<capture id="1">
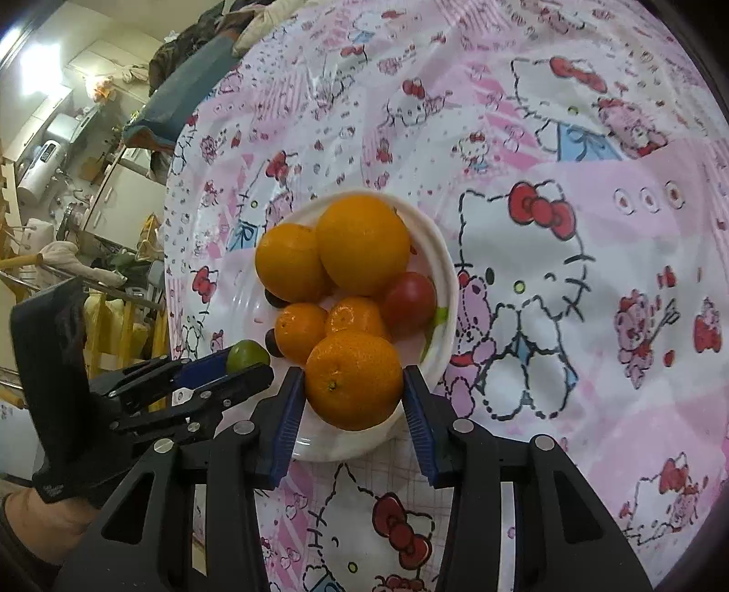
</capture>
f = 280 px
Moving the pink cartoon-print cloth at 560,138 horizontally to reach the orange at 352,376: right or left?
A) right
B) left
B
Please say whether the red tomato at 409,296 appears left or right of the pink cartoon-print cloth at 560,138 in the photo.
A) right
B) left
B
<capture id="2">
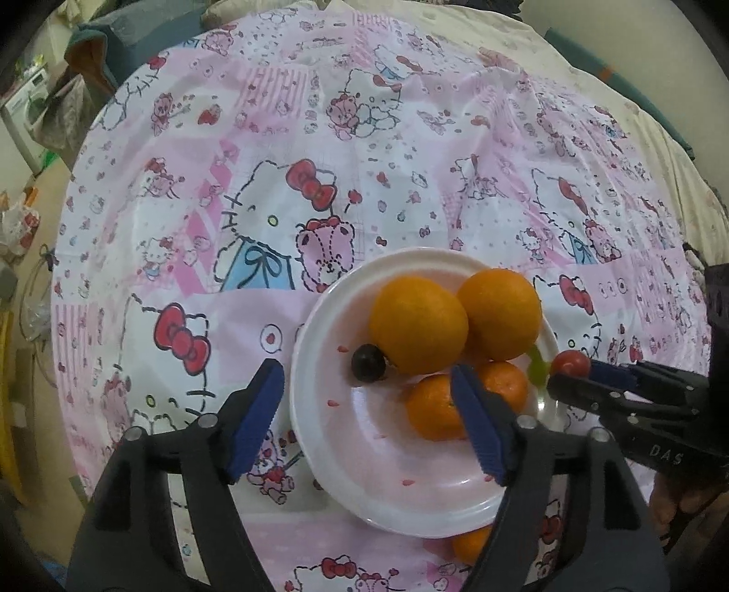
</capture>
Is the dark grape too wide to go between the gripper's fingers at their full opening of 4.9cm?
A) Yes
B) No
B
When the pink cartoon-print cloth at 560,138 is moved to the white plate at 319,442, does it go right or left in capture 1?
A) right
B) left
B
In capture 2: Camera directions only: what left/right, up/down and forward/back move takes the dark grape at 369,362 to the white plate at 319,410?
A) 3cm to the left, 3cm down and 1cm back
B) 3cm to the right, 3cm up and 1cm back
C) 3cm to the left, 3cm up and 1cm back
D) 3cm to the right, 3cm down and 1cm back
A
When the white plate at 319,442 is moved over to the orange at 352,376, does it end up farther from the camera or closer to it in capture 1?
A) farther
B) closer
B
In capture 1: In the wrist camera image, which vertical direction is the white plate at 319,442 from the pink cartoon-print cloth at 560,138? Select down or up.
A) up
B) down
B
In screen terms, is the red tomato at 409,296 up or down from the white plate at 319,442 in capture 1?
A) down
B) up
B
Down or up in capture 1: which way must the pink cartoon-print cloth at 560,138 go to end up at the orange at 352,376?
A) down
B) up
A
